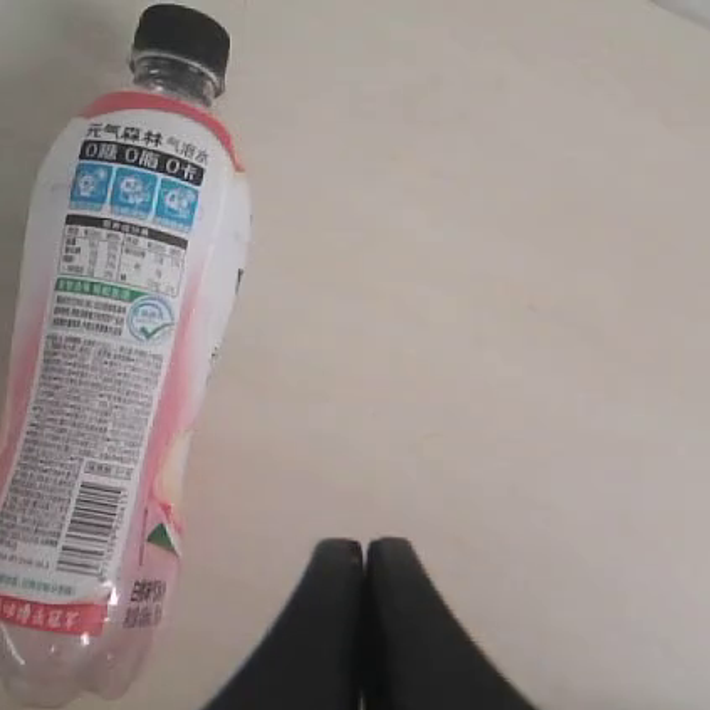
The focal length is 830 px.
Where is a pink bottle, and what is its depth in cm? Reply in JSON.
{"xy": [101, 378], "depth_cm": 23.4}
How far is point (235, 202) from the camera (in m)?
0.255
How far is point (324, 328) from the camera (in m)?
0.316
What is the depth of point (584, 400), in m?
0.331
